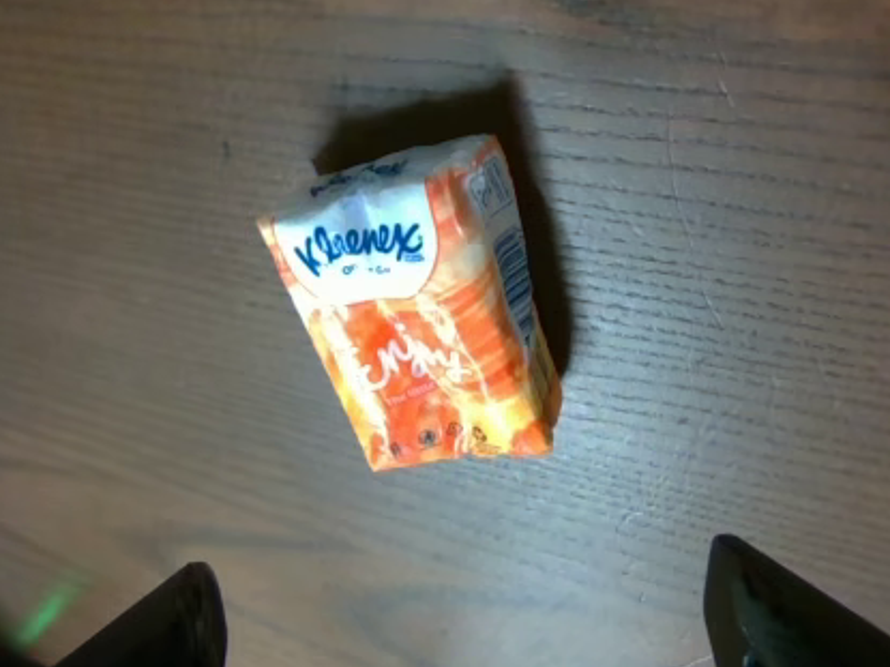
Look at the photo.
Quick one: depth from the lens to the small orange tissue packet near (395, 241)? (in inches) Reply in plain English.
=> Looking through the camera, the small orange tissue packet near (395, 241) is about 5.6 inches away.
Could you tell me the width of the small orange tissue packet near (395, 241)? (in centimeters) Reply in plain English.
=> For the small orange tissue packet near (395, 241), the width is 5.1 centimeters.
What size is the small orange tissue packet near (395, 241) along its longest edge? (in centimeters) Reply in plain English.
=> The overall length of the small orange tissue packet near (395, 241) works out to 7.4 centimeters.
